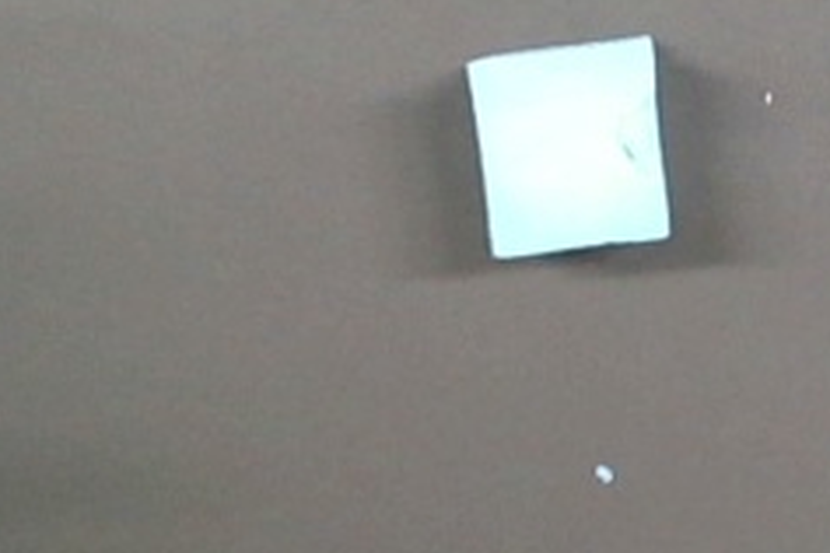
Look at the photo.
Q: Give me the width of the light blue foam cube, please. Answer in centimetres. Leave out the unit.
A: 6
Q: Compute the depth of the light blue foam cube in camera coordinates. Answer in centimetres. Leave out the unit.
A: 42
